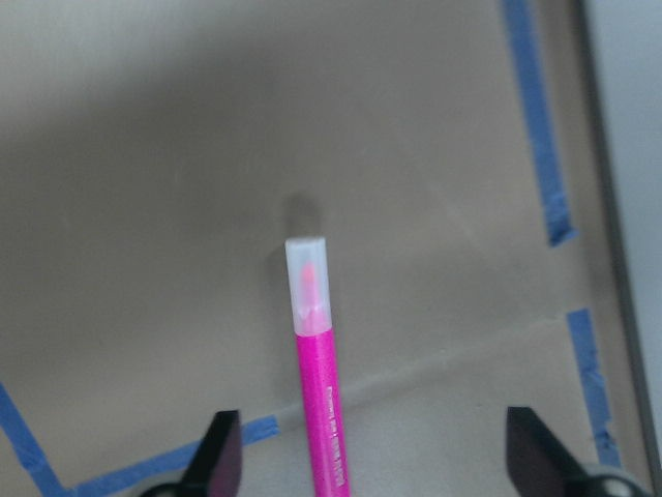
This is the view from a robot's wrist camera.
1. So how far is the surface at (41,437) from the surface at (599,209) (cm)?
28.5 centimetres
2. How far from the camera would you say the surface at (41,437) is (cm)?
22.9 centimetres
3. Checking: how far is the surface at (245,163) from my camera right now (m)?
0.207 metres
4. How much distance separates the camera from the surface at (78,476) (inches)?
9.3 inches
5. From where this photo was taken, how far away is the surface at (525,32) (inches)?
8.0 inches
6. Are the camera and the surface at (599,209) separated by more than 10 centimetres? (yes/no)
yes
